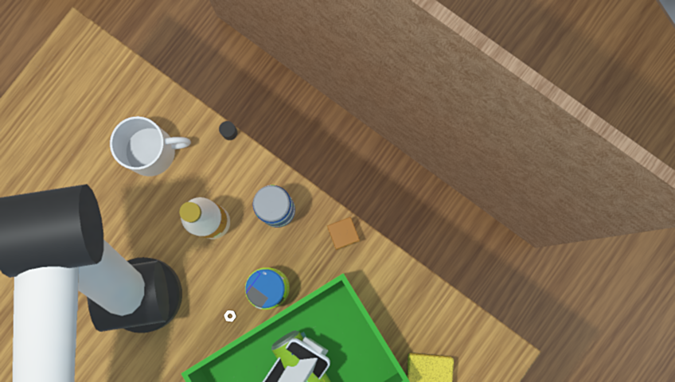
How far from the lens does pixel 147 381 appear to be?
1.474 meters

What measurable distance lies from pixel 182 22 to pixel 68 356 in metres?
1.408

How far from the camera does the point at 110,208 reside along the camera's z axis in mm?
1504

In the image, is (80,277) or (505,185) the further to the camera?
(505,185)

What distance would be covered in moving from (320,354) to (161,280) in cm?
28.0

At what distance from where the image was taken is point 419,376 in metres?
1.435

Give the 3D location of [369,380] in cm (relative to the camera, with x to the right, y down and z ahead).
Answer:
(5.5, 32.3, 146.9)

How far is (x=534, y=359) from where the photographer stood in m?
1.475

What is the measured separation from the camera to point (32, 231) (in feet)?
3.234

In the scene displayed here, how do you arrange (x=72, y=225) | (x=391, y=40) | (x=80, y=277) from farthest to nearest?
(x=391, y=40) > (x=80, y=277) > (x=72, y=225)

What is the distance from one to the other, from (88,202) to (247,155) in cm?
50.3

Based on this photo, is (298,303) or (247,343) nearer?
(298,303)

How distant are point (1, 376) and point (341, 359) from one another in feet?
1.905

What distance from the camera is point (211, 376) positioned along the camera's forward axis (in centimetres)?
147.1

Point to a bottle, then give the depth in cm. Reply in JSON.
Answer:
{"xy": [204, 218], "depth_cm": 132.1}

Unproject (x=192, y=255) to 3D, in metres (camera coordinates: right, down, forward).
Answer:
(-0.252, 0.111, 1.495)

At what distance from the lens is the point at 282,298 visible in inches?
55.26

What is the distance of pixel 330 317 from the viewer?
1.480 metres
